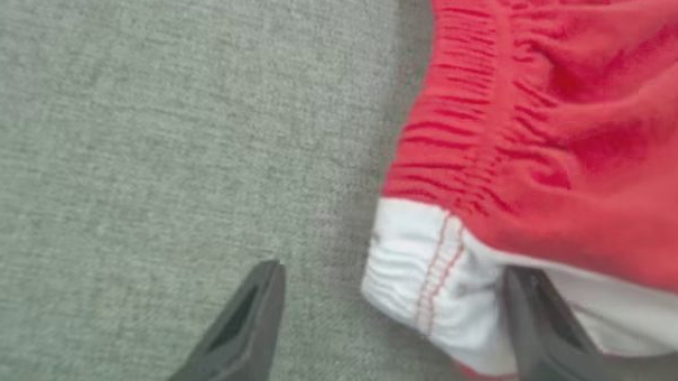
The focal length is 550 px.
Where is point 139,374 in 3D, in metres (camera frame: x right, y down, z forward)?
(-0.036, 0.033, 0.097)

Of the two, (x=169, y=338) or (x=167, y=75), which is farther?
(x=167, y=75)

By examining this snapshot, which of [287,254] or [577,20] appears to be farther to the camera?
[577,20]

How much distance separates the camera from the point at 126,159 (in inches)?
4.66

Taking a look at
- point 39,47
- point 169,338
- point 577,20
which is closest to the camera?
point 169,338

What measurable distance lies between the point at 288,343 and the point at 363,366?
16mm

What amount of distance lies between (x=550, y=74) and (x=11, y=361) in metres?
0.139

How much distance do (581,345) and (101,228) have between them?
0.091 m

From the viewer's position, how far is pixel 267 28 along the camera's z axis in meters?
0.149

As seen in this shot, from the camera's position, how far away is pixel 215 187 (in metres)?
0.120

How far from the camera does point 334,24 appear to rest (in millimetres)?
157

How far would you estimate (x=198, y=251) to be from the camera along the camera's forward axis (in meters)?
0.111

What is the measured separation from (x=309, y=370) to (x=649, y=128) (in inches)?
4.33

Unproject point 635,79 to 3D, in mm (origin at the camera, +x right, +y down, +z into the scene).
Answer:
(87, -33, 157)

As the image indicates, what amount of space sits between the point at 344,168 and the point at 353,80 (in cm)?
2.9

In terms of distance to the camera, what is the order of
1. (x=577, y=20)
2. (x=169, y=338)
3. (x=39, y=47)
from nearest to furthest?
(x=169, y=338)
(x=39, y=47)
(x=577, y=20)

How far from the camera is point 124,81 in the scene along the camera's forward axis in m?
0.129

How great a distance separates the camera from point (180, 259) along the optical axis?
0.110 metres

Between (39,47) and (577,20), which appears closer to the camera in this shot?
(39,47)

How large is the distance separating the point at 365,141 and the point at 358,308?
1.71 inches

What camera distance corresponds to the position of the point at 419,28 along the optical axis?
16.7cm

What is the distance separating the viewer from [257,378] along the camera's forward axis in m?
0.084

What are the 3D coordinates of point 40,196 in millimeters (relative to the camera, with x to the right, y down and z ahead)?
(-57, 1, 110)
